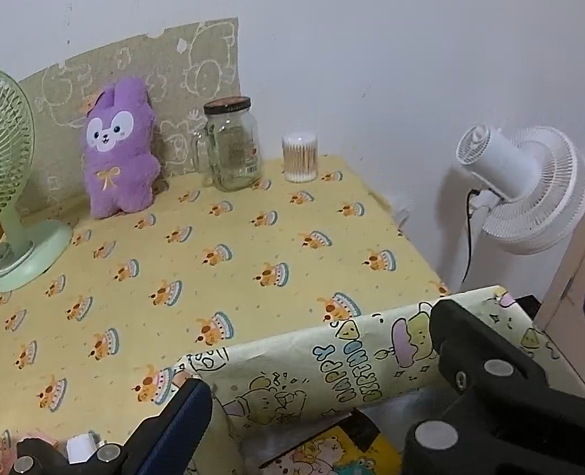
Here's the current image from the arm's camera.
The depth of the surface at (427, 326) is 17.6 centimetres.
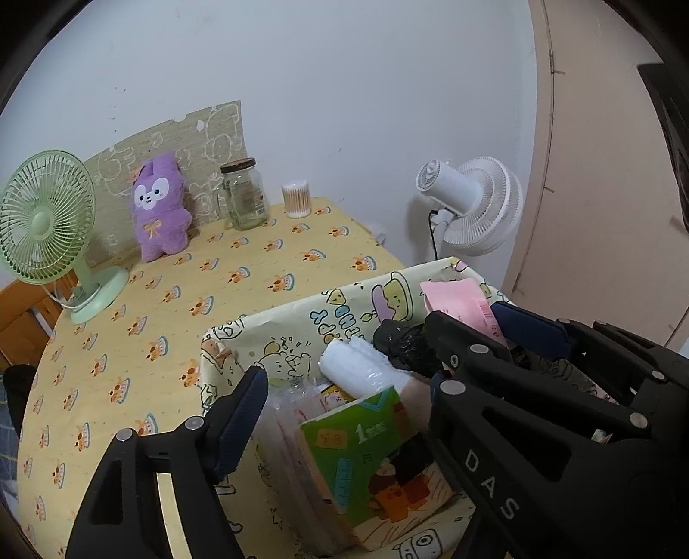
The depth of the surface at (182, 150) is 43.2 centimetres.
